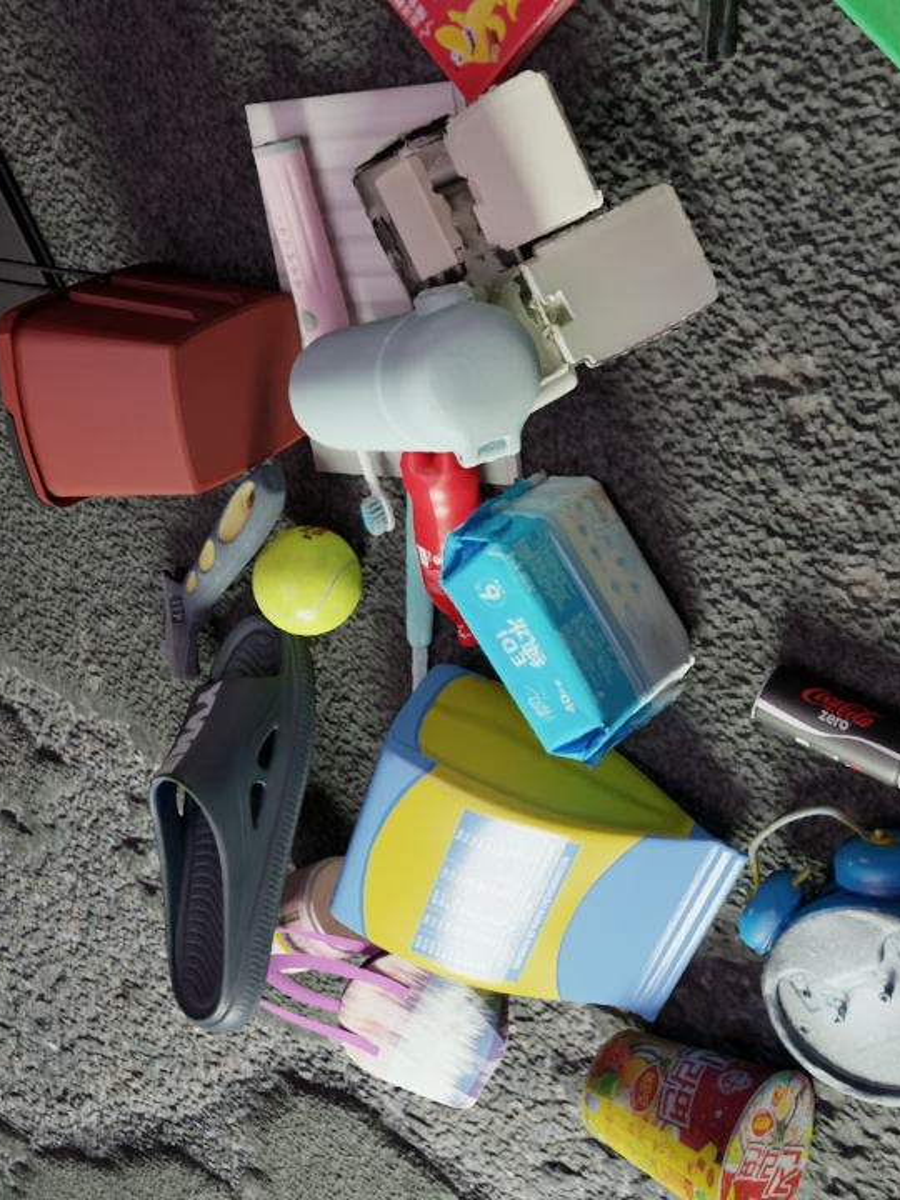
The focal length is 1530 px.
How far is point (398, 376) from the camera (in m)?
0.701
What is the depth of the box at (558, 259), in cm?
71.7
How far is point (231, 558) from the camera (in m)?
0.931
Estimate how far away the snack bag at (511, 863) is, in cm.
88.5
